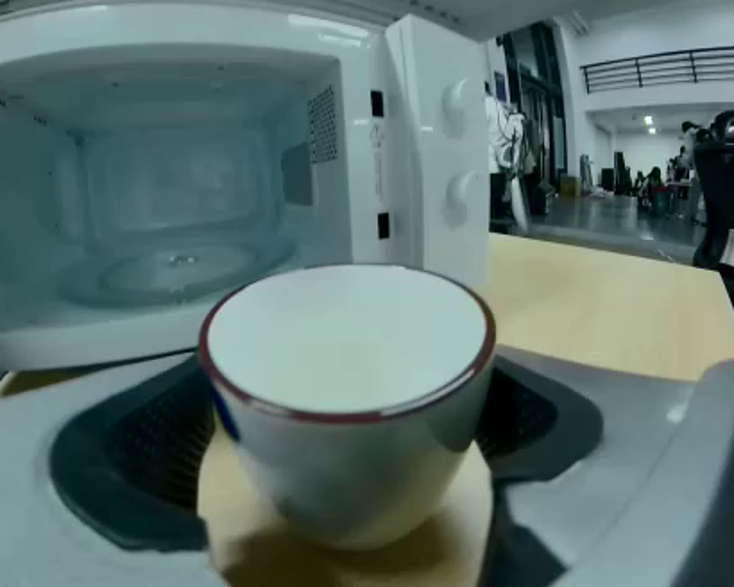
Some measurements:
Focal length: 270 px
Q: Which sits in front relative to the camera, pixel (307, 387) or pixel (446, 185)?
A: Should be pixel (307, 387).
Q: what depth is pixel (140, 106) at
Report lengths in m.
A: It's about 0.211m away.
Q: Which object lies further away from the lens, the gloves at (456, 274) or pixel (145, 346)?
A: I'd need a view that shows the gloves, and this one doesn't.
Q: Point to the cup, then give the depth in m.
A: (346, 380), 0.072m
